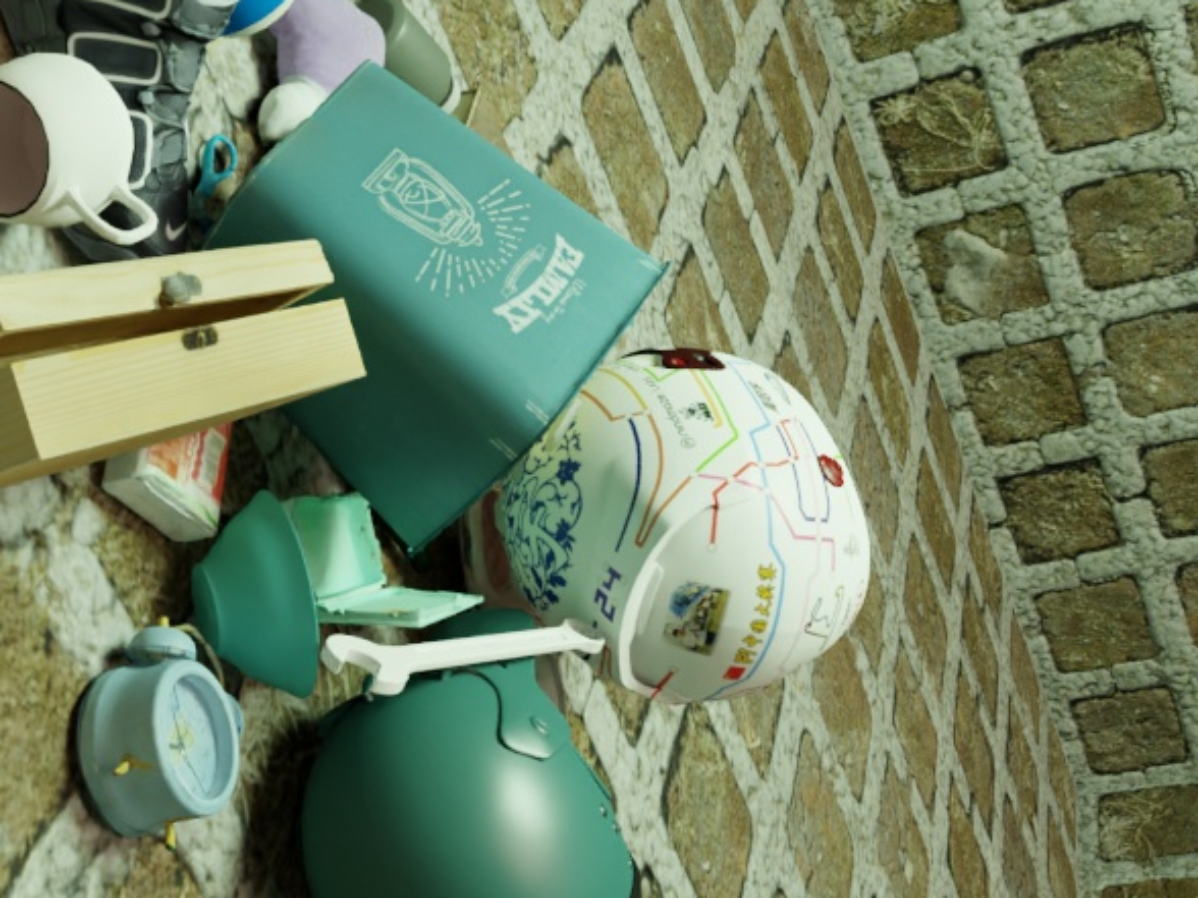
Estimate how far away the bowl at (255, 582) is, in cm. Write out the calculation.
Edge pixels: (263, 491), (296, 696)
Real size across the view ≈ 11.8 cm
Apparent size = sqrt((296 - 263)^2 + (696 - 491)^2) = 208 px
Focal length ≈ 1870 px
Depth = focal length * real size / apparent size = 1870 * 11.8 / 208 = 106.1 cm
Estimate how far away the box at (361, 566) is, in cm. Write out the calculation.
Edge pixels: (283, 505), (482, 600)
Real size across the view ≈ 13.7 cm
Apparent size = sqrt((482 - 283)^2 + (600 - 505)^2) = 221 px
Depth = focal length * real size / apparent size = 1870 * 13.7 / 221 = 115.9 cm
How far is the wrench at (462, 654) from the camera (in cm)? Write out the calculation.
Edge pixels: (324, 665), (601, 650)
Real size across the view ≈ 16.5 cm
Apparent size = sqrt((601 - 324)^2 + (665 - 650)^2) = 277 px
Depth = focal length * real size / apparent size = 1870 * 16.5 / 277 = 111.4 cm
